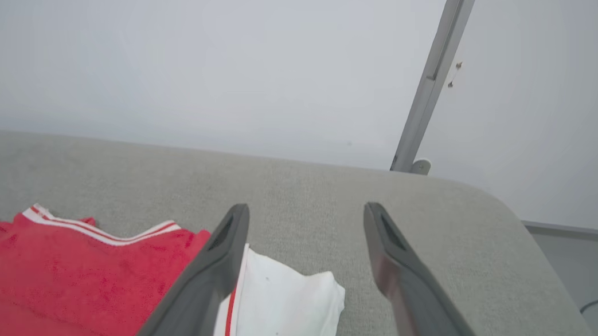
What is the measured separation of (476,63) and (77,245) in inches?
24.77

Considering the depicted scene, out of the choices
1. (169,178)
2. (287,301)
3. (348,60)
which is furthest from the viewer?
(348,60)

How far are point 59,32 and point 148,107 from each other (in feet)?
0.618

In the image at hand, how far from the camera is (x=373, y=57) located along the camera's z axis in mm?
489

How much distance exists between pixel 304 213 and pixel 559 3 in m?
0.532

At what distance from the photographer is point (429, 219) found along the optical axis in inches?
13.90

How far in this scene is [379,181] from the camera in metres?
0.406

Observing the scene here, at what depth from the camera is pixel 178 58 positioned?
502mm

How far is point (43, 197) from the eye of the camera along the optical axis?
329 millimetres

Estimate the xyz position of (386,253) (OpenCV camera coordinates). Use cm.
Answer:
(2.6, 2.5, 8.3)

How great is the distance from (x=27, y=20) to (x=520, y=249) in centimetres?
83.3

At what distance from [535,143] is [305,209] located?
56.2 cm

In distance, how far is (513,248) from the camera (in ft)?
1.093

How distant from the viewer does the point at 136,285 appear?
237 mm

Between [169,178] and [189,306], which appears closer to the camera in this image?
[189,306]

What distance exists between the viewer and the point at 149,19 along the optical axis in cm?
46.3

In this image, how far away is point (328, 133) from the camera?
1.927 ft

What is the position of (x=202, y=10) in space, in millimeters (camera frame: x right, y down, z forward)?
(-157, -257, 453)

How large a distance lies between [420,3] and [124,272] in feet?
1.729

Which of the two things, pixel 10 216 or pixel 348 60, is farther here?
pixel 348 60

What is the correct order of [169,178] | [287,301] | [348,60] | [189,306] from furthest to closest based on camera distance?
[348,60], [169,178], [287,301], [189,306]

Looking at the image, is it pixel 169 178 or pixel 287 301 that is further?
pixel 169 178

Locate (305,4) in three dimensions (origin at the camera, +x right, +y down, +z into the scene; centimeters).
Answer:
(1.1, -26.1, 44.2)
